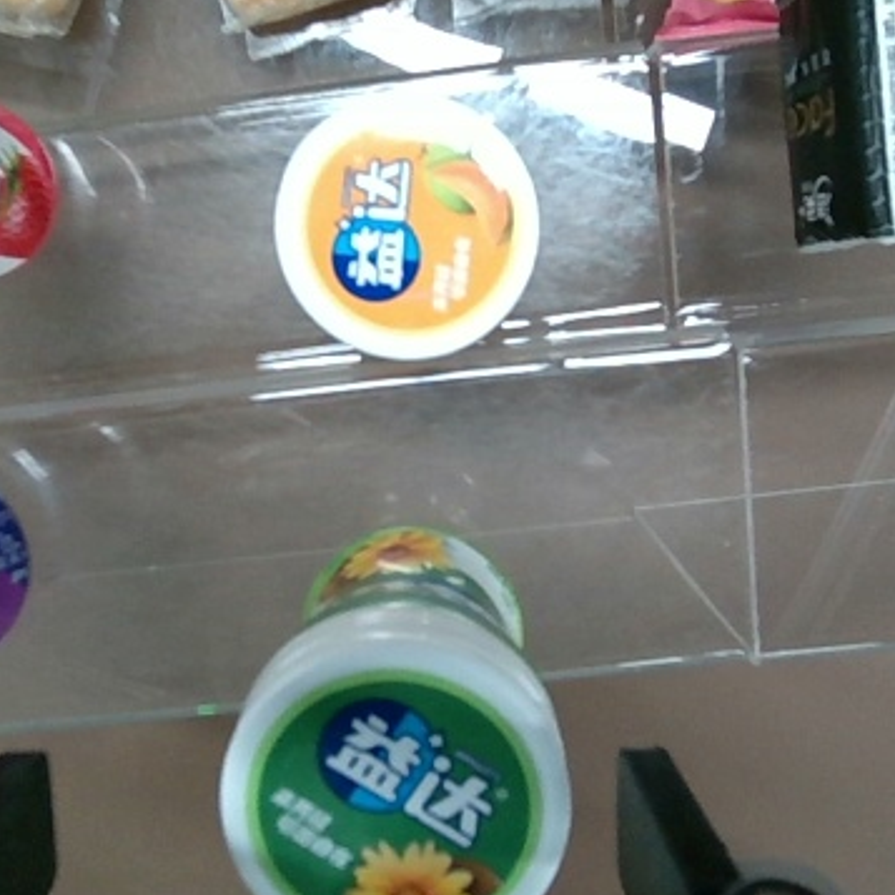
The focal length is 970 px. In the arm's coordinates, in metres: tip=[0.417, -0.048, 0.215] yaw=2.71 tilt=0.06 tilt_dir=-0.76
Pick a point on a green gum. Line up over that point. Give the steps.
Green gum: pixel (394, 783)
Spot straight below the gripper: (344, 759)
Error right in the image ~ 0.009 m
Error up in the image ~ 0.000 m
Image right, in the arm's axes = (cos(yaw), sin(yaw)) = (cos(2.71), sin(2.71)) = (-0.908, 0.418)
Image up, in the arm's axes = (-sin(yaw), cos(yaw)) = (-0.418, -0.908)
Move = error right * image right + error up * image up = 0.009 * (-0.908, 0.418) + 0.000 * (-0.418, -0.908) = (-0.008, 0.004) m
New position = tip + move = (0.417, -0.048) + (-0.008, 0.004) = (0.409, -0.044) m
Length of the move = sqrt((-0.008)**2 + 0.004**2) = 0.009 m
Lined up before the move (within 0.02 m)? 0.009 < 0.02, so yes
